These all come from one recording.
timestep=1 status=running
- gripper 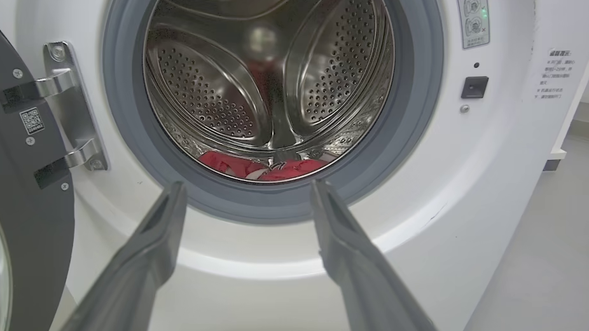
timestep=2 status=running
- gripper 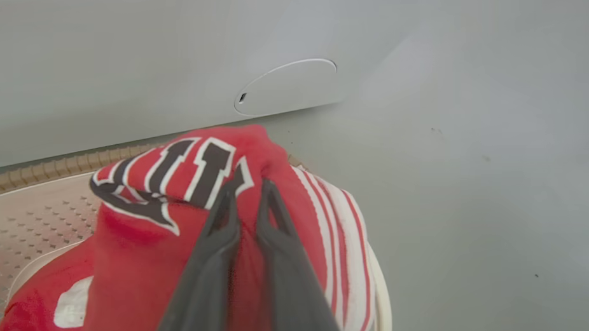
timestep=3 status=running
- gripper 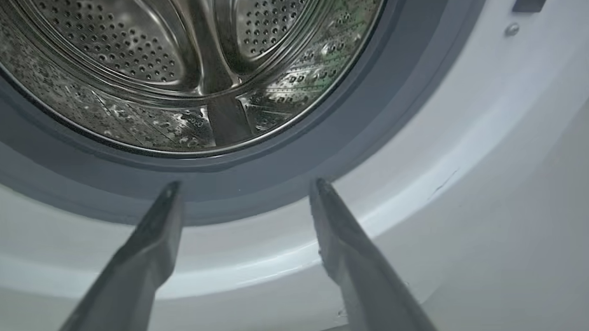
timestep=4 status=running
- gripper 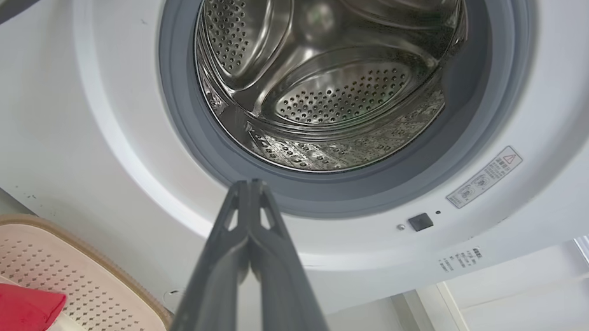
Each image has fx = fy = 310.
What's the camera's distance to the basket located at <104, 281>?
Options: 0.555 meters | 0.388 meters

0.388 meters

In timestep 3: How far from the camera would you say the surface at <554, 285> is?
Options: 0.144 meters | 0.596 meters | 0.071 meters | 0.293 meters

0.596 meters

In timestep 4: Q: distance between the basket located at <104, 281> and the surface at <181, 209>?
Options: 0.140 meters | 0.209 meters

0.140 meters

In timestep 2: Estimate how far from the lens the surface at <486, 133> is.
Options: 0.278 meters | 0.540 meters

0.540 meters

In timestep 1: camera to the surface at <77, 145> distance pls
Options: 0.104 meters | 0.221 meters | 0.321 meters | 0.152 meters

0.321 meters

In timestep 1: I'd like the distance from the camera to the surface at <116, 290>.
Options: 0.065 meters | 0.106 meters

0.065 meters

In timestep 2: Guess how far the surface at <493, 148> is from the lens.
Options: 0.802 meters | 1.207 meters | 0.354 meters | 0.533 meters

0.533 meters

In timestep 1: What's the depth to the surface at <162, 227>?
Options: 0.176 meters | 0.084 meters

0.084 meters

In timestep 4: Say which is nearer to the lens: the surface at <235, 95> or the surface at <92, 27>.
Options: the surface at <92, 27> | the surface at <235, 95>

the surface at <92, 27>

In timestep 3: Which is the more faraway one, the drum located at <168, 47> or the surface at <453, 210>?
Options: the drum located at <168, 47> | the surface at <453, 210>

the drum located at <168, 47>

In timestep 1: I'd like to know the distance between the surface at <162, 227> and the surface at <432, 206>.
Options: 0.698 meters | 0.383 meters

0.383 meters

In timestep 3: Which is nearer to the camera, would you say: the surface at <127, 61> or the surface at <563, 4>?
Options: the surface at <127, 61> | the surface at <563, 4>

the surface at <563, 4>

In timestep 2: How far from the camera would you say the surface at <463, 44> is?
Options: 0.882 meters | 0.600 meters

0.600 meters

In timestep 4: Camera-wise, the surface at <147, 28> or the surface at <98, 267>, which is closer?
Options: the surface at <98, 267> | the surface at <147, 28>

the surface at <147, 28>

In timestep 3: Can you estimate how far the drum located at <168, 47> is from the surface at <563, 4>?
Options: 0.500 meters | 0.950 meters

0.500 meters

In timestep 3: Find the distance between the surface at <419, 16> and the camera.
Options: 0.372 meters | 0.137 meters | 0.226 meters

0.226 meters

